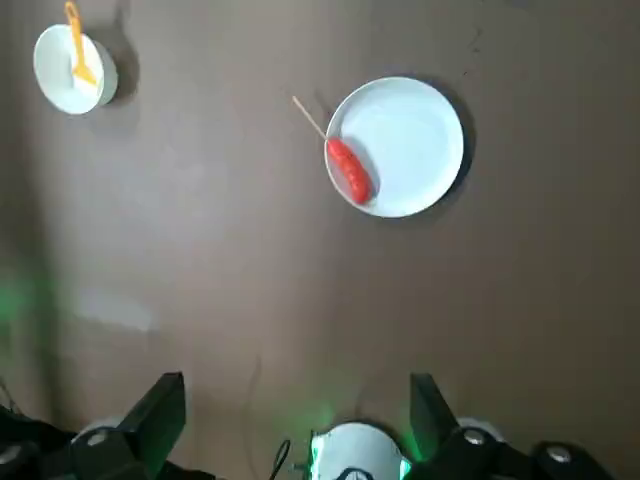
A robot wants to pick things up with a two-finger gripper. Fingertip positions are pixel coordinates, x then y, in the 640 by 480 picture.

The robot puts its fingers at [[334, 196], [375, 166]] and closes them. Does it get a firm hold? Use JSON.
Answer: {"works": true}

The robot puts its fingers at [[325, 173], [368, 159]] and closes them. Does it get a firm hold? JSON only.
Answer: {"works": true}

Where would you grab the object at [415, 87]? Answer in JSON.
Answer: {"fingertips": [[430, 177], [452, 193]]}

